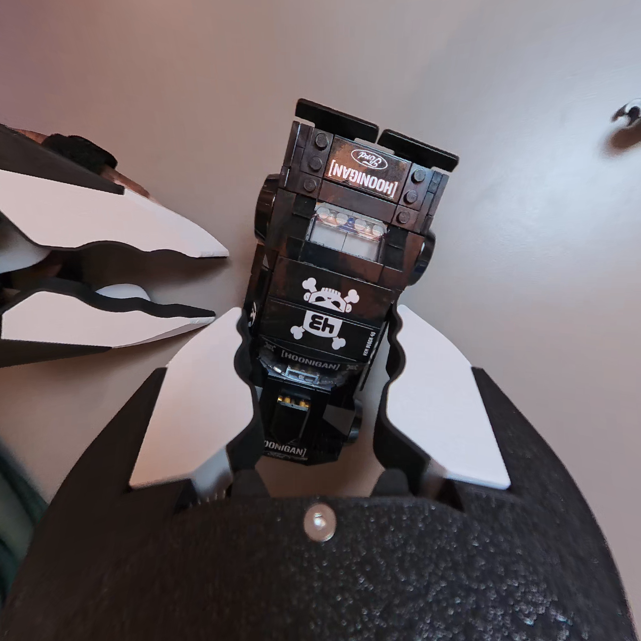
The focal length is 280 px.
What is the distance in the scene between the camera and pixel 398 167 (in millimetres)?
108

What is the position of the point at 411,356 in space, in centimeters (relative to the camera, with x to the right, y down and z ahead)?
(3.1, 1.2, 9.3)

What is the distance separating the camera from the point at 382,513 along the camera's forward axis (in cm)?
5.0

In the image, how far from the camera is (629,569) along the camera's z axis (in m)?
0.148

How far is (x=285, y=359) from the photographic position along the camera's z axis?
125 millimetres

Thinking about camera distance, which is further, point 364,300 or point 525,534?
point 364,300

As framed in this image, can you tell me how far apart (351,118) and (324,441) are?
5.37 inches

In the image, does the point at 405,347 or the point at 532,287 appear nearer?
the point at 405,347

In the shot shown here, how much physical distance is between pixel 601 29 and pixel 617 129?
0.146 ft

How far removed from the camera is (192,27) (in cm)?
17.2

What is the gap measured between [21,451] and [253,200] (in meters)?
0.297

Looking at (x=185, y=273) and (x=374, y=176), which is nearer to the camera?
(x=374, y=176)

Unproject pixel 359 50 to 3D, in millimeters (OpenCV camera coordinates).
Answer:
(21, -145, 153)

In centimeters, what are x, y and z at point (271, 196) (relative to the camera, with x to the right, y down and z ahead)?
(-2.0, -5.1, 11.5)

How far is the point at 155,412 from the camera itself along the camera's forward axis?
74 millimetres

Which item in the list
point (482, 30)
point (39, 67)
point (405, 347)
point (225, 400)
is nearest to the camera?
point (225, 400)

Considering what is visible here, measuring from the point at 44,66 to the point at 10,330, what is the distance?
20.1 centimetres

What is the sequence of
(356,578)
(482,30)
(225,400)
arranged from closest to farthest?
1. (356,578)
2. (225,400)
3. (482,30)

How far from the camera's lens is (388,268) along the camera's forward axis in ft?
0.360

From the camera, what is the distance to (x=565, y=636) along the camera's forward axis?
0.037 metres

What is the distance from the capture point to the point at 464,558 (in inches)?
1.74

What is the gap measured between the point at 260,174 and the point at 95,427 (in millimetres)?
230

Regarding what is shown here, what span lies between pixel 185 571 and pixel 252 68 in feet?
0.737
